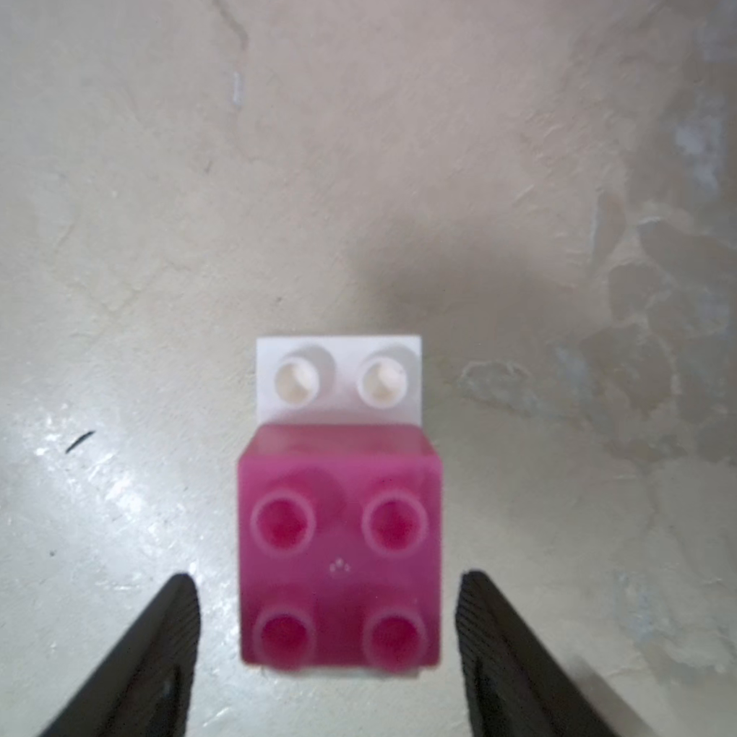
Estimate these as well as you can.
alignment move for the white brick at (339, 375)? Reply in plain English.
Roughly 0.1 inches to the right and 1.6 inches up.
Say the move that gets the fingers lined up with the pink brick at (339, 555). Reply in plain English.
Translate 0.1 inches to the right and 1.0 inches up.
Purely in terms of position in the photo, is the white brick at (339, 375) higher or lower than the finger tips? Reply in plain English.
The white brick at (339, 375) is higher in the photo.
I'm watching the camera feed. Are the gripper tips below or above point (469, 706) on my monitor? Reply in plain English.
The gripper tips appear above point (469, 706) in the picture.
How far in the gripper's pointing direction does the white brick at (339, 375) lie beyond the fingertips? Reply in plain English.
Around 0.6 inches forward.
